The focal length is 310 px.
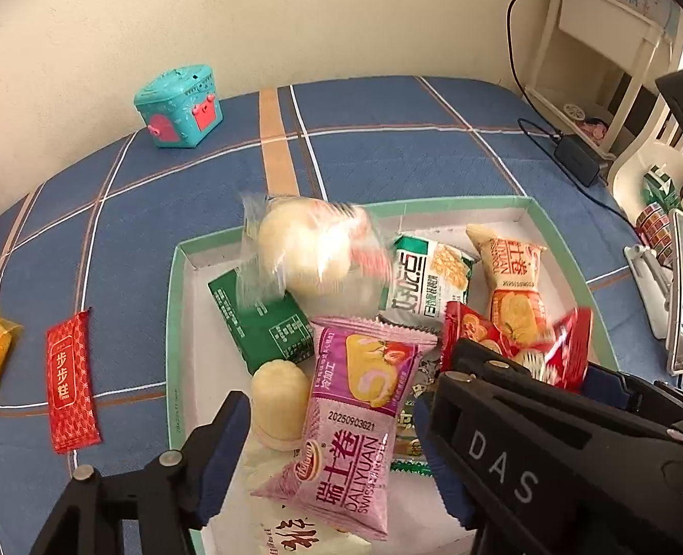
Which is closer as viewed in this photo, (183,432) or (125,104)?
(183,432)

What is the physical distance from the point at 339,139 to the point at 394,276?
189mm

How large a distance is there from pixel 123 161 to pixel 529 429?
0.459 m

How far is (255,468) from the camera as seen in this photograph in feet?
0.470

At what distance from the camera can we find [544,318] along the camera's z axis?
0.165m

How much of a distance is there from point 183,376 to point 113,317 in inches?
3.93

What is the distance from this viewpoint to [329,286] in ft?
0.546

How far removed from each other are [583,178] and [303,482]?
44.2cm

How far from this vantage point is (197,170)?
288 millimetres

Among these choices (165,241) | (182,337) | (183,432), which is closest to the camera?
(183,432)

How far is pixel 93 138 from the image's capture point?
362mm

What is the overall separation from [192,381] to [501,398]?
181 millimetres

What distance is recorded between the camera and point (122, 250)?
23.8cm

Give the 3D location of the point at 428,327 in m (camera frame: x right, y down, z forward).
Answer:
(0.051, 0.028, 0.175)

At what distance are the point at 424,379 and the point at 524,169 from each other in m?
0.286

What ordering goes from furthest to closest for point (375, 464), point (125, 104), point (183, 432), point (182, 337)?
point (125, 104)
point (182, 337)
point (183, 432)
point (375, 464)

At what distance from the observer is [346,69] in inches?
16.42

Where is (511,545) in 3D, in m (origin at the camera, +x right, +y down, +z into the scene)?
(0.039, 0.056, 0.041)

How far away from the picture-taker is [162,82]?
0.261 metres

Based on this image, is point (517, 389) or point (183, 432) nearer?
point (517, 389)

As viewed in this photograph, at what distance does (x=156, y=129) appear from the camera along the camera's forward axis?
0.298m

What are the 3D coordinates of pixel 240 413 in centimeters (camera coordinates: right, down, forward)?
(-3.2, 4.3, 8.9)
